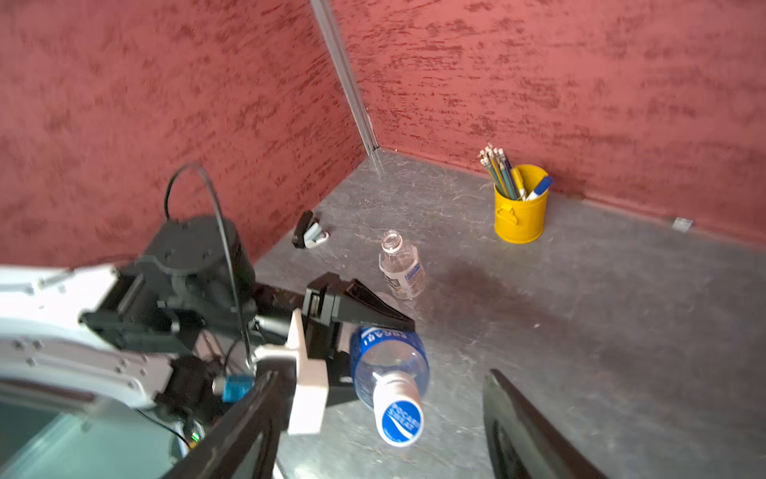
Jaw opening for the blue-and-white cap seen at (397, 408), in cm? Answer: Best guess: 2.9 cm.
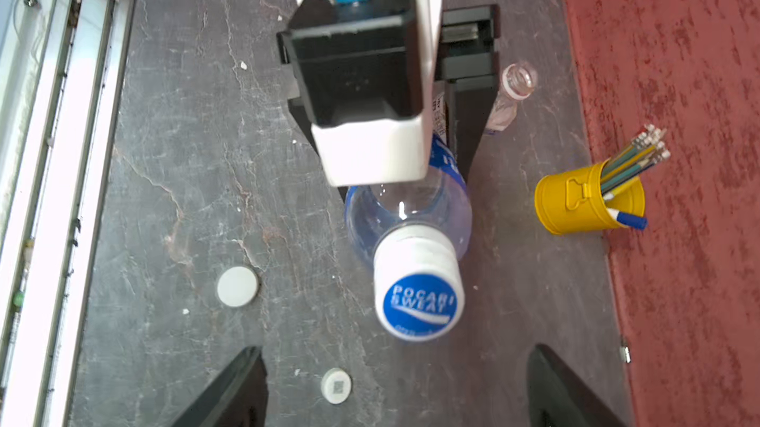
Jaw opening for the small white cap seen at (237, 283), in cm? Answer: Best guess: 3.8 cm.
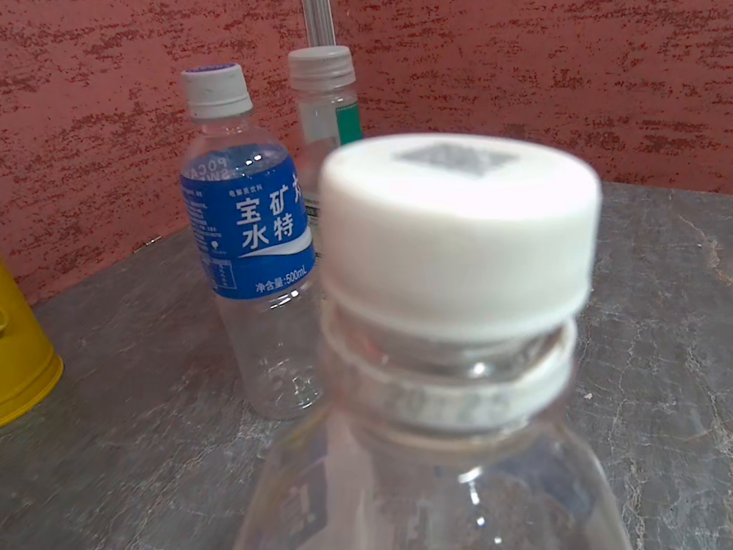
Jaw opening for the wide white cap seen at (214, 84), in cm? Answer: Best guess: 2.9 cm.
